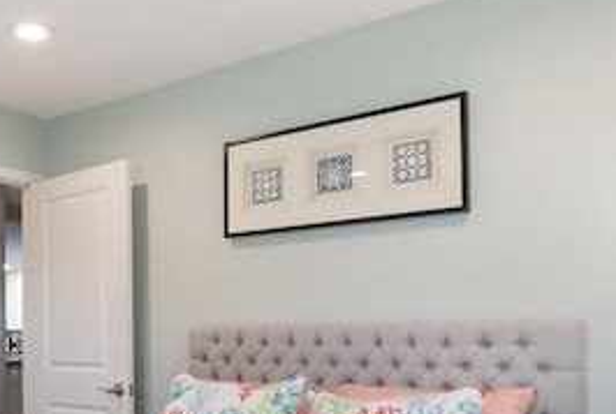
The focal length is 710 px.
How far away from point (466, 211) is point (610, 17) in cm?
74

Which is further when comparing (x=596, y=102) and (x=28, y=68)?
(x=28, y=68)

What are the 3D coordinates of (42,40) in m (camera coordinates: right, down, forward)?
(-1.13, -0.71, 2.98)

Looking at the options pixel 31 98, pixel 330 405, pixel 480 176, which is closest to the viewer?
pixel 330 405

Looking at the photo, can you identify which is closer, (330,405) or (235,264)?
(330,405)

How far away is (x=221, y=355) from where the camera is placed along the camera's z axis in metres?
3.17

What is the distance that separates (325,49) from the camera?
323 cm

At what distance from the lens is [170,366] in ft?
11.1

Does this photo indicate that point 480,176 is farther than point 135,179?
No

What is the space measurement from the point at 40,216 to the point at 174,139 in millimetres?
852

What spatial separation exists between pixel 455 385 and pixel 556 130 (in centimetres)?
94

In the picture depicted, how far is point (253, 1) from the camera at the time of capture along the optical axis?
2831mm

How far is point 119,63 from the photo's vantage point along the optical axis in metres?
3.30

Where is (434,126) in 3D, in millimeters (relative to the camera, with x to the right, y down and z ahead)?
(441, -285, 2910)

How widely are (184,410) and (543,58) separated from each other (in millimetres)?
1775

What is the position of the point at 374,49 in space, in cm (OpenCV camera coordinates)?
(23, -61, 311)

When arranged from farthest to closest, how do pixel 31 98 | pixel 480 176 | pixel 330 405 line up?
pixel 31 98, pixel 480 176, pixel 330 405

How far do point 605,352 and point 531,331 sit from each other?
22 cm

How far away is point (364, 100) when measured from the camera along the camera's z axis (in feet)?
10.2

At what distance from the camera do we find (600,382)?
2.54 metres

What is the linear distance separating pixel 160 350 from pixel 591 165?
1978mm

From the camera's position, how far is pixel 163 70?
3.44 meters

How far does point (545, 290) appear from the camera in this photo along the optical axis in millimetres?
2671
